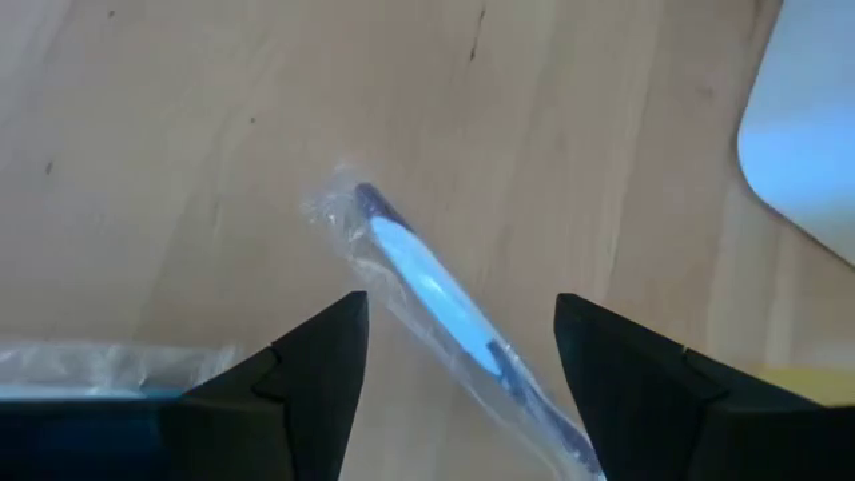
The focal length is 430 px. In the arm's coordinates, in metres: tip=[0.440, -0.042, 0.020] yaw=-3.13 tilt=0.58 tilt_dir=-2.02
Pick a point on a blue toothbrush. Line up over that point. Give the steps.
Blue toothbrush: pixel (416, 267)
Where the gripper would land: (438, 311)
Offset right in the picture ≈ -0.008 m
Offset up in the picture ≈ 0.013 m
Picture right, in the arm's axes = (cos(yaw), sin(yaw)) = (cos(-3.13), sin(-3.13)) = (-1.000, -0.012)
Picture up, in the arm's axes = (-sin(yaw), cos(yaw)) = (0.012, -1.000)
Move = offset right × picture right + offset up × picture up = -0.008 × (-1.000, -0.012) + 0.013 × (0.012, -1.000) = (0.008, -0.013) m
New position = tip + move = (0.440, -0.042) + (0.008, -0.013) = (0.448, -0.055) m
Length of the move = √(0.008² + (-0.013)²) = 0.015 m
Lined up to begin with (within 0.02 m)? 0.015 < 0.02, so yes
